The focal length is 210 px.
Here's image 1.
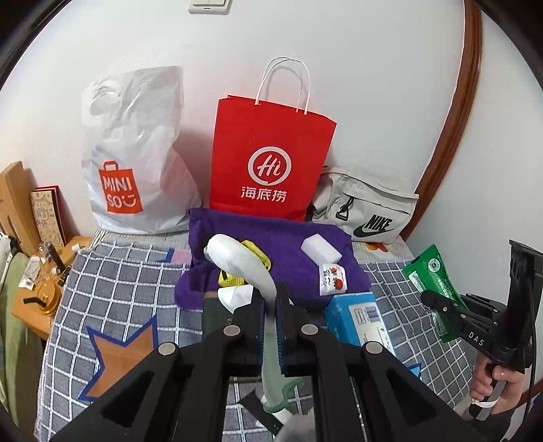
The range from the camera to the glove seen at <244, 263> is 105 millimeters.
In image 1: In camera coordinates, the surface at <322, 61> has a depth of 345 millimeters.
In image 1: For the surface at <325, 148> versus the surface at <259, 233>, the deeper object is the surface at <259, 233>.
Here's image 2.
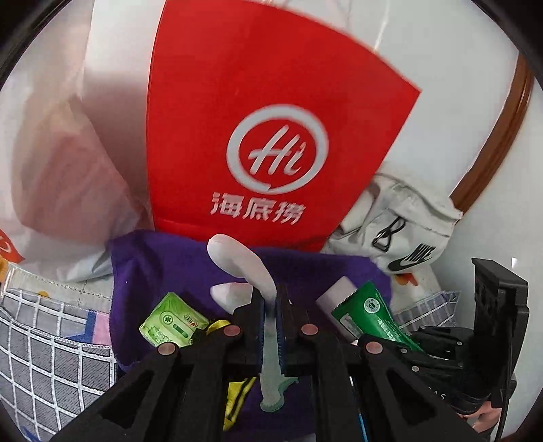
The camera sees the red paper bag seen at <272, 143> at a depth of 155 millimeters.
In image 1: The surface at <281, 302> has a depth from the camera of 104 millimeters.
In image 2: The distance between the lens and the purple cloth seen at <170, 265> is 216 millimeters.
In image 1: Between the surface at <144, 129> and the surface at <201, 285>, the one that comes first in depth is the surface at <144, 129>.
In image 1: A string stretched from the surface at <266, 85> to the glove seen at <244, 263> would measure 444 millimeters.
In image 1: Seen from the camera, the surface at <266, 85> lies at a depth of 378 millimeters.
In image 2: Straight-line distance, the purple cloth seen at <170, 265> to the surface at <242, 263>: 147 millimeters.
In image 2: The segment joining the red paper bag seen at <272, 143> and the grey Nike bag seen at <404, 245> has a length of 269 millimeters.
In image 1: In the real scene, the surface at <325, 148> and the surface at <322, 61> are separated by 233 millimeters, point to point.
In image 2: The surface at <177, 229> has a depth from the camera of 220 millimeters.
